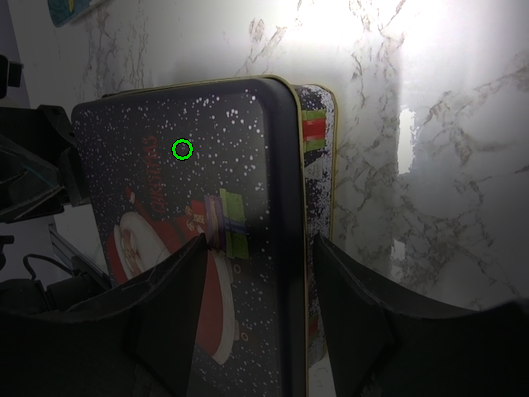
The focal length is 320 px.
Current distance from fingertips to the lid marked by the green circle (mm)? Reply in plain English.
About 56 millimetres.

